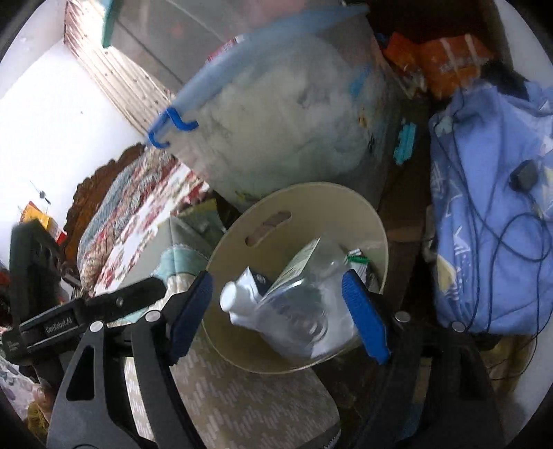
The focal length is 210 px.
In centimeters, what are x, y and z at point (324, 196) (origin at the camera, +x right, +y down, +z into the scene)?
(5.6, -3.0, 24.4)

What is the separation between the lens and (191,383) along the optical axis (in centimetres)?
14.7

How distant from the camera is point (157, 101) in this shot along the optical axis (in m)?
1.276

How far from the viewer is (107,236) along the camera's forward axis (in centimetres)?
117.8

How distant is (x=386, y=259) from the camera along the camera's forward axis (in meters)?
0.144

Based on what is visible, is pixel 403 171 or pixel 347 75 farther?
pixel 403 171

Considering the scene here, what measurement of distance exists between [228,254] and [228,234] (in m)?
0.027

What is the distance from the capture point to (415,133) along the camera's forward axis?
0.461m

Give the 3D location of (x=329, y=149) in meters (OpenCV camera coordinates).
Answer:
(0.069, -0.094, 0.261)

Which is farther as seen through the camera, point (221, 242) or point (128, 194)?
point (128, 194)

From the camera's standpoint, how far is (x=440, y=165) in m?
0.313

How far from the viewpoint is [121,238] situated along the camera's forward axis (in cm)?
116.8

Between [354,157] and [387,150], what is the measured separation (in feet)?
0.617

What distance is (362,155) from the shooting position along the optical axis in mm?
312

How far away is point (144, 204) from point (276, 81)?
1385mm

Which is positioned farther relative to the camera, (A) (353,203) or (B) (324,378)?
(B) (324,378)

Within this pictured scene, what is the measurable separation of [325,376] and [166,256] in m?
0.350

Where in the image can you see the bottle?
(304, 307)
